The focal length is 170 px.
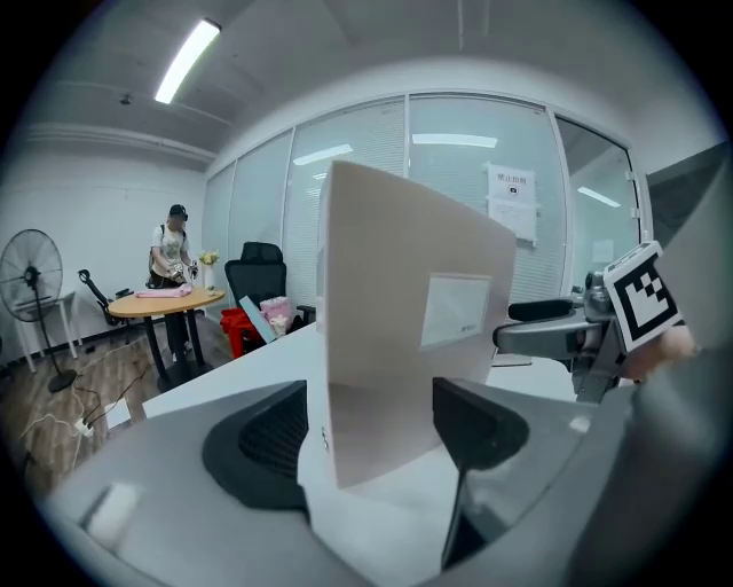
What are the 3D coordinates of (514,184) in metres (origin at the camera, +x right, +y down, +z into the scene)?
(0.885, -0.680, 0.748)

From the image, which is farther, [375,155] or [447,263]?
[375,155]

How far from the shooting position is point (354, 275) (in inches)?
3.70

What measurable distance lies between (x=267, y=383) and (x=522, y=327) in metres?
0.444

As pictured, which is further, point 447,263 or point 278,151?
point 278,151

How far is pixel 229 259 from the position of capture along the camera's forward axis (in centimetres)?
179.1

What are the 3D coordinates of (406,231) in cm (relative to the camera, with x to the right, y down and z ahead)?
(2.3, -4.1, 10.3)

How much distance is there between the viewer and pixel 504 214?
0.816 meters

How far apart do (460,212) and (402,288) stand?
0.082 metres

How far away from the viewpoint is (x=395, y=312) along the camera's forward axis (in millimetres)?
110

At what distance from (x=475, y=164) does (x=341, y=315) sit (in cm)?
130.1

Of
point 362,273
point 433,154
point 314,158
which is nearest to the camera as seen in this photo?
point 362,273

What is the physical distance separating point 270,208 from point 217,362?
5.331 ft

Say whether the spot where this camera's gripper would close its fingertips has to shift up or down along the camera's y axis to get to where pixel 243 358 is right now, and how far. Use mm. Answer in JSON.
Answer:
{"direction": "down", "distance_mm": 113}

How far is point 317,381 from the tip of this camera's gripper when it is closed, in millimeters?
306

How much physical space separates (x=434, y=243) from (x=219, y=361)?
212.9cm

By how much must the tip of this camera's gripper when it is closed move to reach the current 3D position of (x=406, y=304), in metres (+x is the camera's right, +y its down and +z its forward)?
(0.017, -0.048, 0.002)

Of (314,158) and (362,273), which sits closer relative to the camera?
(362,273)

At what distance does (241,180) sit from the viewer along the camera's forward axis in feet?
5.096

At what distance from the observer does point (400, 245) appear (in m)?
0.103

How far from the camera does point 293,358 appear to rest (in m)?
0.434

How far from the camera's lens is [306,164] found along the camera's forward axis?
1226 millimetres

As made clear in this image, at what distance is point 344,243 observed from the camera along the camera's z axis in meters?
0.088

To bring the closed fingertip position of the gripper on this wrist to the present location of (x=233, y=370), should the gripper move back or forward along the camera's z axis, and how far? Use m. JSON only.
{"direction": "forward", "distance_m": 0.223}

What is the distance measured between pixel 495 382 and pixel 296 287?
1.481 m

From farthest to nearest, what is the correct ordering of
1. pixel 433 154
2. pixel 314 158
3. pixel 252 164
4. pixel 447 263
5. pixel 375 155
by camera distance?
1. pixel 252 164
2. pixel 314 158
3. pixel 375 155
4. pixel 433 154
5. pixel 447 263

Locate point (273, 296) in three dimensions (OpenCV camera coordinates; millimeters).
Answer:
(-779, 2, 1314)
